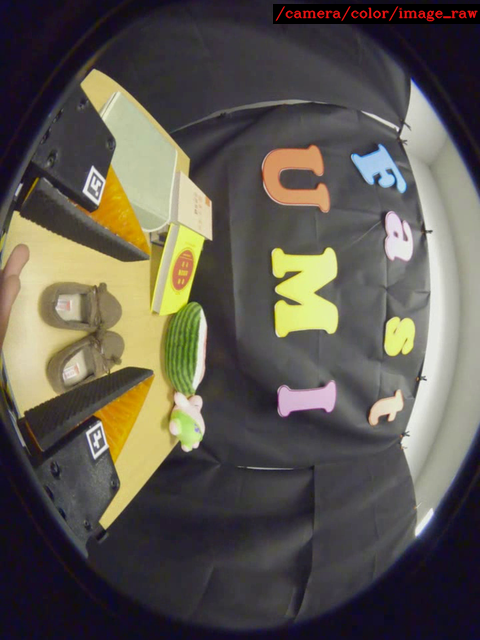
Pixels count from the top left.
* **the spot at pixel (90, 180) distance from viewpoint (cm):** 5
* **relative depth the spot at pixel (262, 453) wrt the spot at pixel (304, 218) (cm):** 19
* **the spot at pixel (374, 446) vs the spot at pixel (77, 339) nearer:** spot at pixel (77, 339)
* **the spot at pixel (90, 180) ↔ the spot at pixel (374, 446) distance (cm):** 150
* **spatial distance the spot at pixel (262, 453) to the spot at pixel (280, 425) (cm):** 20
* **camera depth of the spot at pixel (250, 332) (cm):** 91
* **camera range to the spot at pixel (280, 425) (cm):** 96
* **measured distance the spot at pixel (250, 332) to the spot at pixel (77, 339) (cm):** 73
